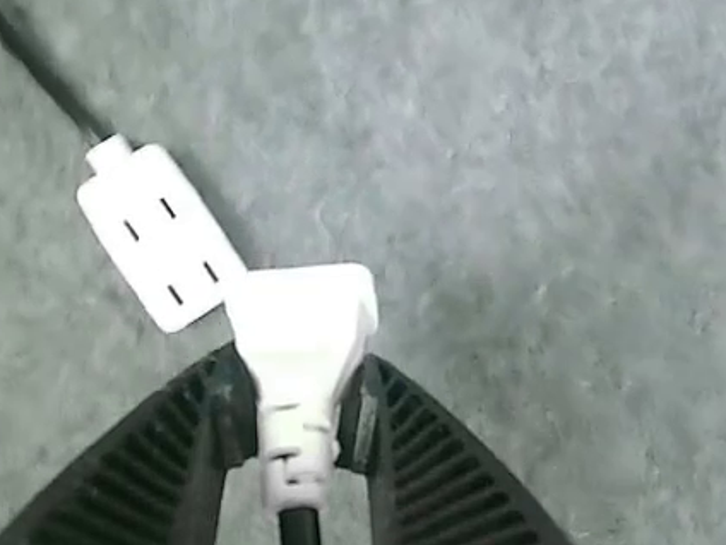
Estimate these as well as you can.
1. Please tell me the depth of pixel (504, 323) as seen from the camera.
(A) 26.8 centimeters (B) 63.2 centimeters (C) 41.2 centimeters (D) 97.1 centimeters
(A) 26.8 centimeters
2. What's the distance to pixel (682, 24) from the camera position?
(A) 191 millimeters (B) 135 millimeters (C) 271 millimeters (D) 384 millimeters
(C) 271 millimeters
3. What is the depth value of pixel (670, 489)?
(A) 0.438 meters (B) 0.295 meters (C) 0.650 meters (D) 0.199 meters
(B) 0.295 meters
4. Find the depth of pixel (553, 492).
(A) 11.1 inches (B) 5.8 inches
(A) 11.1 inches
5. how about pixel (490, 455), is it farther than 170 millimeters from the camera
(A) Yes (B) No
(B) No
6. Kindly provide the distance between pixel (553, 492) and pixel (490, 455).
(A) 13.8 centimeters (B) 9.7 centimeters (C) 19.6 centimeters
(C) 19.6 centimeters
